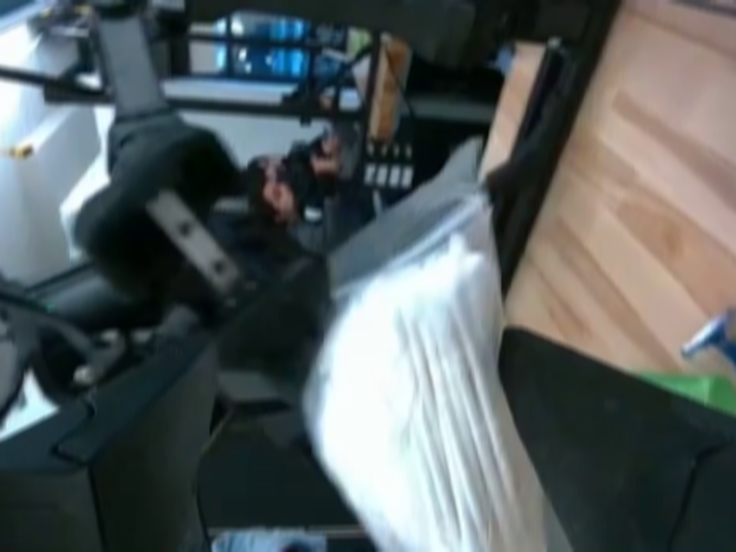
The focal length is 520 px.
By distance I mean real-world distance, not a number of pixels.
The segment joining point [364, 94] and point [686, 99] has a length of 1398 mm.
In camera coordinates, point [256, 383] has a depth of 188 mm.
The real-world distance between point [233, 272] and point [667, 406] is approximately 148 mm.
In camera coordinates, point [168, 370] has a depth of 83 mm.
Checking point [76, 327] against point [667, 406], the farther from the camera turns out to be point [76, 327].
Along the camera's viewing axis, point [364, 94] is 1683 mm out.
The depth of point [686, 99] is 388 mm.
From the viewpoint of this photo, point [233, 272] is 189 mm away.
